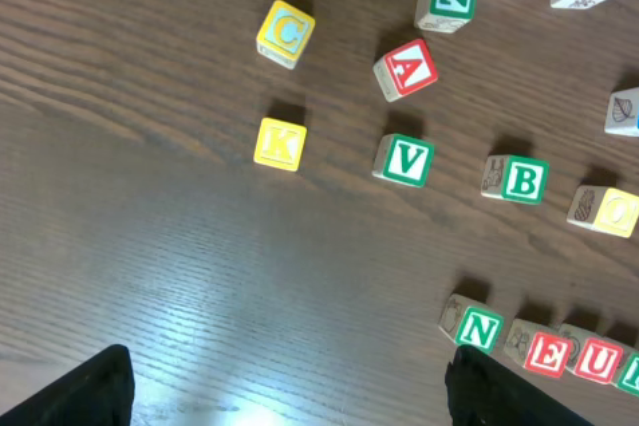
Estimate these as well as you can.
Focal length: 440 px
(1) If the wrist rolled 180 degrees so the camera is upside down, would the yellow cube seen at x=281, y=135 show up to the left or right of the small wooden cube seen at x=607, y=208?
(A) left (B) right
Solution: B
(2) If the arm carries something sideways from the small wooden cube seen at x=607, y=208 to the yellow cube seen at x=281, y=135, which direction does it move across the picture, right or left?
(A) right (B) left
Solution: B
